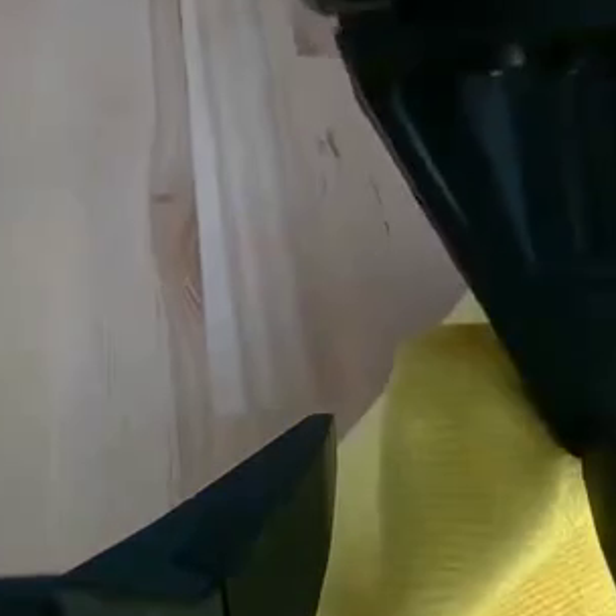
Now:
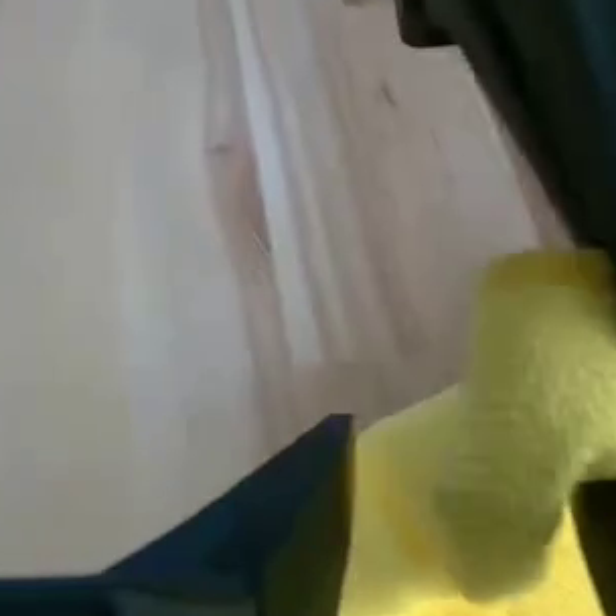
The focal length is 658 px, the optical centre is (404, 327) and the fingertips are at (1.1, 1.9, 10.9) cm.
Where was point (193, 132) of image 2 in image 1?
[138, 179]
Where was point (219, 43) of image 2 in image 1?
[171, 92]
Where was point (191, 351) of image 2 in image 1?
[116, 394]
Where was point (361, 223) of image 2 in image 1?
[294, 273]
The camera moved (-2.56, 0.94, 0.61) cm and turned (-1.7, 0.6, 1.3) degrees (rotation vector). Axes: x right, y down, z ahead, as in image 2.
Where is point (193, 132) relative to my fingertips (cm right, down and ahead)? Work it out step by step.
Same point in image 1: (138, 179)
Lens distortion: small
With the camera's turn undone = (138, 179) rotated by (1.7, -0.6, -1.3) degrees = (124, 164)
Parallax in x = 124 - 193 = -69 px
Pixels from centre = 124 - 404 = -280 px
Depth = (focal length · move right - pixels from centre · move ahead) / parallax = (658 · (-2.56) - (-280) · 0.61) / (-69) = (-1684.48 - (-170.8)) / (-69) = -1513.68 / (-69) = 21.9 cm
Right of the camera = (x - centre x) · depth / focal length = (193 - 404) · 21.9 / 658 = -7.0 cm
Down from the camera = (y - centre y) · depth / focal length = (132 - 327) · 21.9 / 658 = -6.5 cm
Offset = (right, down, depth) - fingertips = (-7.0, -6.5, 21.9) - (1.1, 1.9, 10.9) = (-8.1, -8.4, 11.0) cm
If I closed now, would that point be between the fingertips? no
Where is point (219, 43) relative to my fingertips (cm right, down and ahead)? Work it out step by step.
Same point in image 1: (171, 92)
Lens distortion: small
With the camera's turn undone = (171, 92) rotated by (1.7, -0.6, -1.3) degrees = (155, 74)
Parallax in x = 155 - 219 = -64 px
Pixels from centre = 155 - 404 = -249 px
Depth = (focal length · move right - pixels from centre · move ahead) / parallax = (658 · (-2.56) - (-249) · 0.61) / (-64) = (-1684.48 - (-151.89)) / (-64) = -1532.59 / (-64) = 23.9 cm
Right of the camera = (x - centre x) · depth / focal length = (219 - 404) · 23.9 / 658 = -6.7 cm
Down from the camera = (y - centre y) · depth / focal length = (43 - 327) · 23.9 / 658 = -10.3 cm
Offset = (right, down, depth) - fingertips = (-6.7, -10.3, 23.9) - (1.1, 1.9, 10.9) = (-7.8, -12.2, 13.0) cm
If I closed now, would that point be between the fingertips? no
